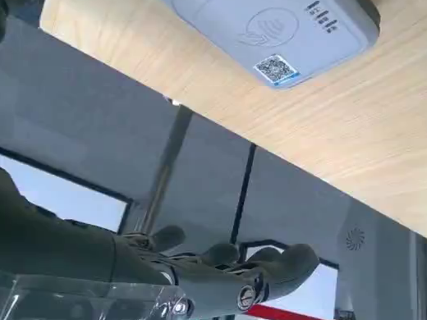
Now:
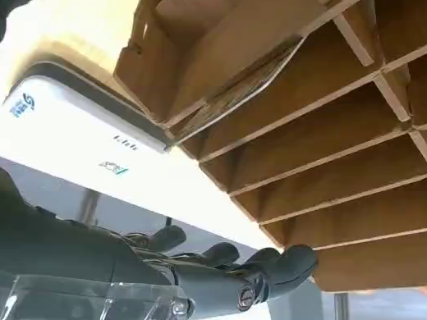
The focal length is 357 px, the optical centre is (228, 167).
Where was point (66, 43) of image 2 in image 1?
out of view
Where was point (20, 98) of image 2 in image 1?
out of view
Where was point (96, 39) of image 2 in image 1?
out of view
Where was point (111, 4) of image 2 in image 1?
out of view
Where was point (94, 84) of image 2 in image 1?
out of view
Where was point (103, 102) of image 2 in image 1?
out of view
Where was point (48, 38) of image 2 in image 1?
out of view
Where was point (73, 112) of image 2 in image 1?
out of view
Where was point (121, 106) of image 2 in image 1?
out of view
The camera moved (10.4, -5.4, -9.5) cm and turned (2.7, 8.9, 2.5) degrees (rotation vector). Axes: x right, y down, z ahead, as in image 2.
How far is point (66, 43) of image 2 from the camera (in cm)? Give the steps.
Same point in image 1: out of view, so can't triangulate
Depth by eye ~ 24.9 cm
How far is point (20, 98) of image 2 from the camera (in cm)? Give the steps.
Same point in image 1: out of view, so can't triangulate
Depth by eye ~ 26.4 cm
